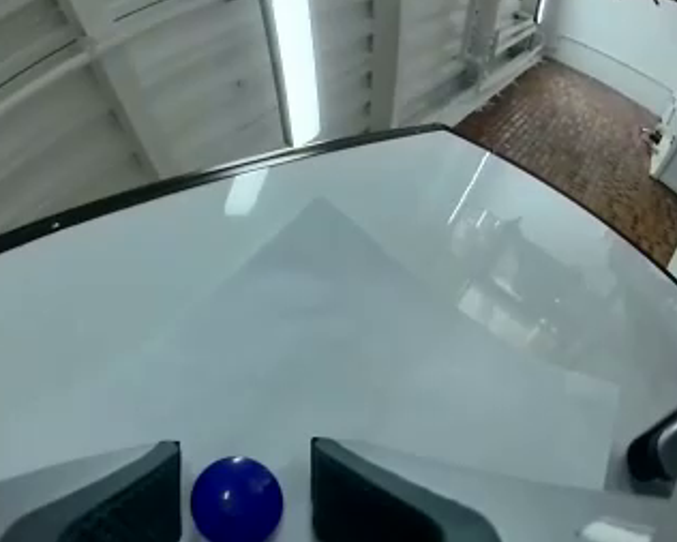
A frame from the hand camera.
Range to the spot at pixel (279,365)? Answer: 12.9 cm
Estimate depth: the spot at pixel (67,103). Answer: 85.2 cm
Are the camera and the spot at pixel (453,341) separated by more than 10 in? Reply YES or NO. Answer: NO
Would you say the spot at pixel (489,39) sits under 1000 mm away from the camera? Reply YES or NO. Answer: NO
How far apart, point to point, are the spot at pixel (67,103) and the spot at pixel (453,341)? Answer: 141.1 cm
